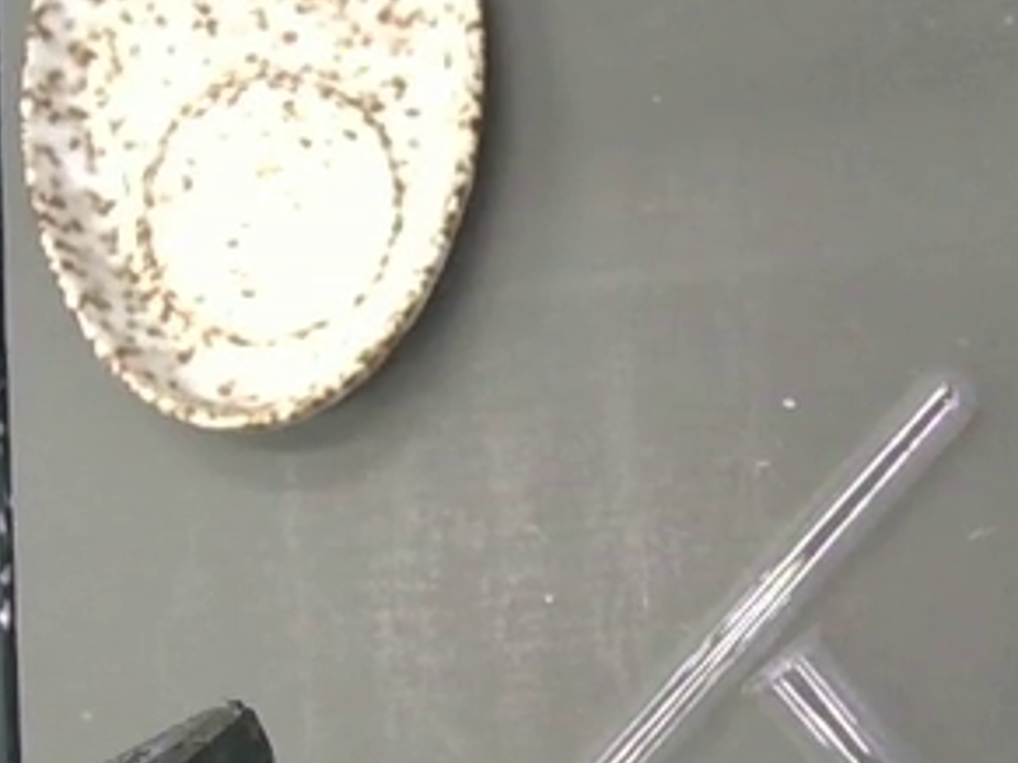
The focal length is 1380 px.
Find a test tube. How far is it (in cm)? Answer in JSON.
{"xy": [932, 411], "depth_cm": 32.4}
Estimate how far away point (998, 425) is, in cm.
32.3
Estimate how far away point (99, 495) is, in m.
0.332
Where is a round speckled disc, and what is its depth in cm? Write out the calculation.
Location: (257, 40)
Endpoints: (26, 91), (481, 91)
Apparent span = 481 - 26 = 455 px
Real span ~ 11.3 cm
Distance from the camera = focal length * real span / apparent span = 1380 * 11.3 / 455 = 34.3 cm
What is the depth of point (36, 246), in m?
0.340
